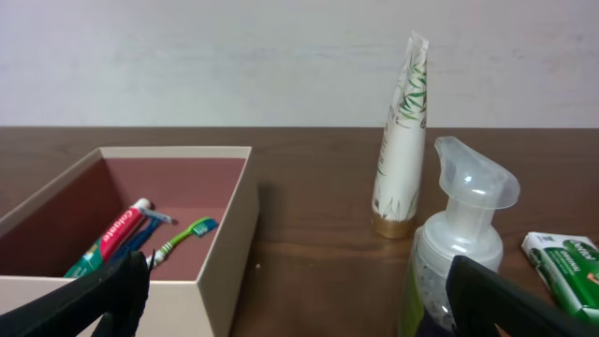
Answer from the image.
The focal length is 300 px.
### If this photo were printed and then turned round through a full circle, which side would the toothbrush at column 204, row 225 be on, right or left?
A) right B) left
B

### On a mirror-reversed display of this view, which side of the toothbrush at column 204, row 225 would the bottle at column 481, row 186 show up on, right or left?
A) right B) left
B

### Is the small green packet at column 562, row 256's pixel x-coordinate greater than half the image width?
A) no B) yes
B

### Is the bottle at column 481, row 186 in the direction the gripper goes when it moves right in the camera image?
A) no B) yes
B

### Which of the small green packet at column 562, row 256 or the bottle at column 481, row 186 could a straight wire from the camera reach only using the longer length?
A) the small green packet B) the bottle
A

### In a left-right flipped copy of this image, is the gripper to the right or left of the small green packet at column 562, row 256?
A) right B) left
A

